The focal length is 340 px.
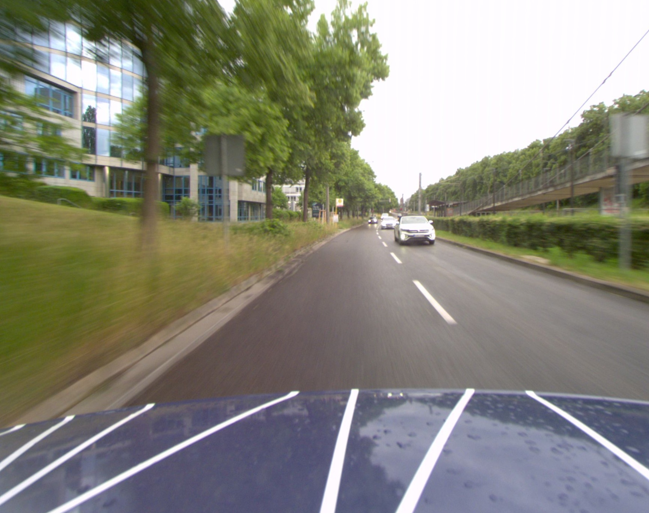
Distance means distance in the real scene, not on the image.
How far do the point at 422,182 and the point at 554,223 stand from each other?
874 inches

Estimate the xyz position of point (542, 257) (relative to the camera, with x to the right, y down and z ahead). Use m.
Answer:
(6.88, 0.05, 10.17)

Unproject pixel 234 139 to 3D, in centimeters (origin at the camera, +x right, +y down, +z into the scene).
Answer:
(-226, -299, 866)

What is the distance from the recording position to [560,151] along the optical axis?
58672 mm

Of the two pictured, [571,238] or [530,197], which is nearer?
[571,238]

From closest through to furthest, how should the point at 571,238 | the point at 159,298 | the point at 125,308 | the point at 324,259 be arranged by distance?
1. the point at 125,308
2. the point at 159,298
3. the point at 571,238
4. the point at 324,259

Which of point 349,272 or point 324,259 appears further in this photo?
point 324,259

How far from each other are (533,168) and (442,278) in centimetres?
8081

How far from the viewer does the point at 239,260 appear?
8.17 m

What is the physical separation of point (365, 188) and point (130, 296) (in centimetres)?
4257

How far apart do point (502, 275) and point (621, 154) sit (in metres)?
3.63

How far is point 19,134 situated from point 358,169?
3677 centimetres

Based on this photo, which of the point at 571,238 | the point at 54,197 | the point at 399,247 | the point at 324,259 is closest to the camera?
the point at 571,238

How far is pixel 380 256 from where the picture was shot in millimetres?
12691

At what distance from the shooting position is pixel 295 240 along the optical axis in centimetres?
1368

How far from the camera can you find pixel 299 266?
11.4 meters

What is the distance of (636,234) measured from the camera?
24.2ft

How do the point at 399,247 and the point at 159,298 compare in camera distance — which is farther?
the point at 399,247

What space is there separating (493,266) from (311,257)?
22.4 ft

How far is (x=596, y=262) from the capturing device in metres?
9.10

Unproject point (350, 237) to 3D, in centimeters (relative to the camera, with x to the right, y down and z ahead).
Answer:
(209, -151, 2580)

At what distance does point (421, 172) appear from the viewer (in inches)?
1254

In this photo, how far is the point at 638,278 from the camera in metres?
6.65
